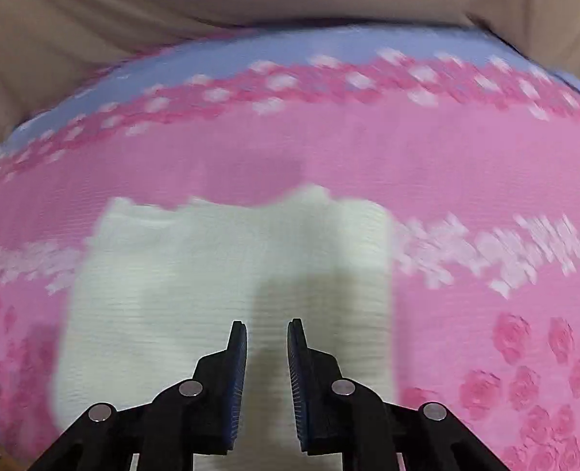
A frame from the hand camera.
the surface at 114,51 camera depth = 55.9 centimetres
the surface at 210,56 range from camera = 45.6 centimetres
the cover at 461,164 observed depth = 25.7 centimetres
